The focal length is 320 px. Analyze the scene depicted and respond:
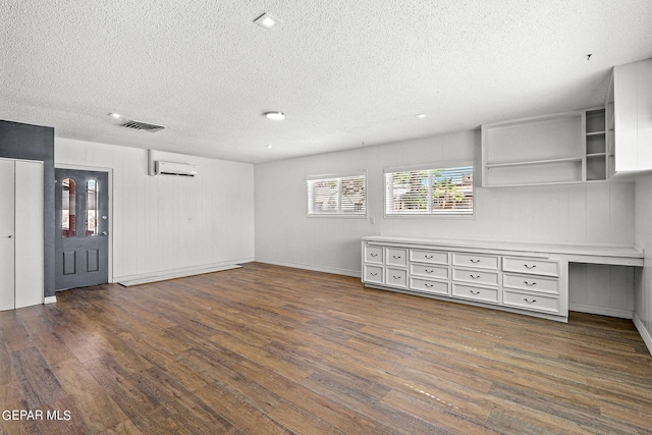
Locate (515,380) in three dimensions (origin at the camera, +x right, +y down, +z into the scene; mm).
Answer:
(1475, 1266, 2453)

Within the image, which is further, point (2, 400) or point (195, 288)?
point (195, 288)

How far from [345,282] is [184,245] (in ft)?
12.2

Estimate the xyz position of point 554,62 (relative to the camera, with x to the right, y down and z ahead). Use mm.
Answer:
(1944, -1316, 2686)

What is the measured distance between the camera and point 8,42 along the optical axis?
230 centimetres

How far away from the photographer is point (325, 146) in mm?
6082

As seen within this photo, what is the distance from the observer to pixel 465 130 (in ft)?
16.2

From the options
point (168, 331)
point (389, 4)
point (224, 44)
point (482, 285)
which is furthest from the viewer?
point (482, 285)

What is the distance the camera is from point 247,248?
826 centimetres

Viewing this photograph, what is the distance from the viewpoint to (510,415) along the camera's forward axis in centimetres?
203

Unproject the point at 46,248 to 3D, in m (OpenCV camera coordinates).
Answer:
(-4.06, 0.44, 4.58)

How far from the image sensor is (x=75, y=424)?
1.96 meters

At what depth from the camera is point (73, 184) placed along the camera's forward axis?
5453mm

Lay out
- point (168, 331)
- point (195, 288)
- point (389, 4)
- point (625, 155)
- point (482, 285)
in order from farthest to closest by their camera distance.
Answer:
1. point (195, 288)
2. point (482, 285)
3. point (168, 331)
4. point (625, 155)
5. point (389, 4)

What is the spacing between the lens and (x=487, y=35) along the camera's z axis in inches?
89.6

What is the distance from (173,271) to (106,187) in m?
2.09

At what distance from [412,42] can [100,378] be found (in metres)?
3.54

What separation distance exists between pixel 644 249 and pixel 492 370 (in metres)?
2.27

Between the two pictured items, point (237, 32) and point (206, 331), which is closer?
point (237, 32)

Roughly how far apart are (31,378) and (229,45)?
3041 millimetres

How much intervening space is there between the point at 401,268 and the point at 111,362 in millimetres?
3832

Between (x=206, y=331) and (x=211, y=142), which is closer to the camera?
(x=206, y=331)

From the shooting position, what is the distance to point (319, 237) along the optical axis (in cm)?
693
